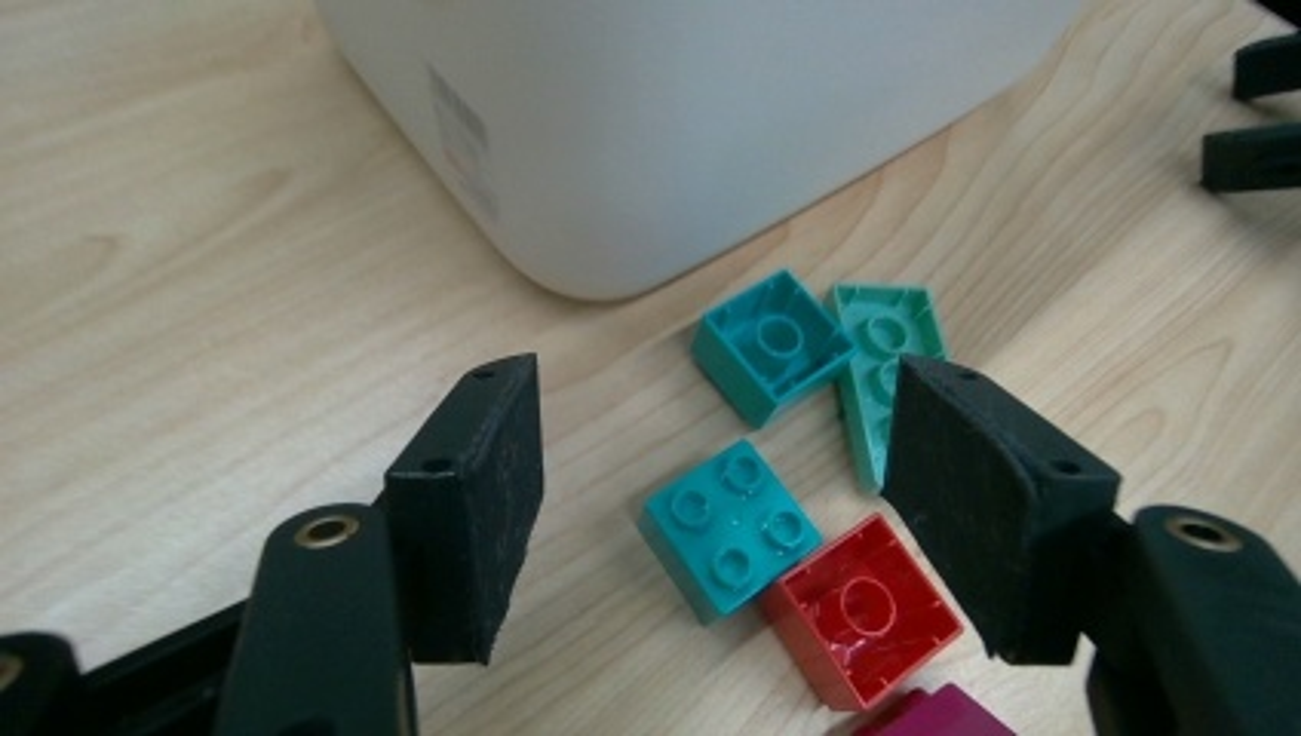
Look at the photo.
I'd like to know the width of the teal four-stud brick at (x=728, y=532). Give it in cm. Around 3.5 cm across.
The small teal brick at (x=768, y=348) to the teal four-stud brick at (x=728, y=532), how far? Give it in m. Somewhere around 0.057 m.
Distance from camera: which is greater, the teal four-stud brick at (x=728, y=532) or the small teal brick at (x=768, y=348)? The small teal brick is farther.
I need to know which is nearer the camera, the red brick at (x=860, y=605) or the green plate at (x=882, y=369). It looks like the red brick is nearer.
